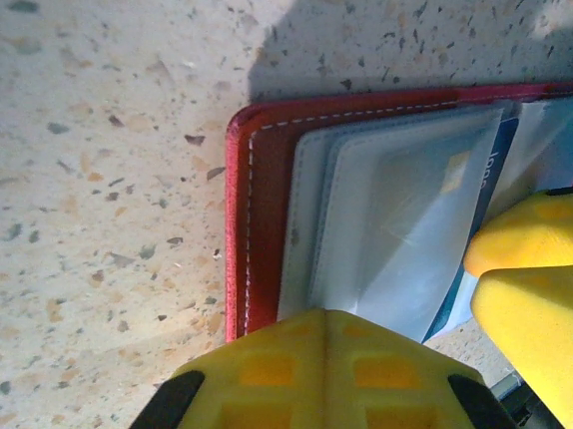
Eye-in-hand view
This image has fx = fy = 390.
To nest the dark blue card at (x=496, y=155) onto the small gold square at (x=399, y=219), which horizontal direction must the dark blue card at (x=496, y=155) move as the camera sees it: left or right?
Left
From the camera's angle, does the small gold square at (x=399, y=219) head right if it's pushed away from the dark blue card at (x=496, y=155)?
No
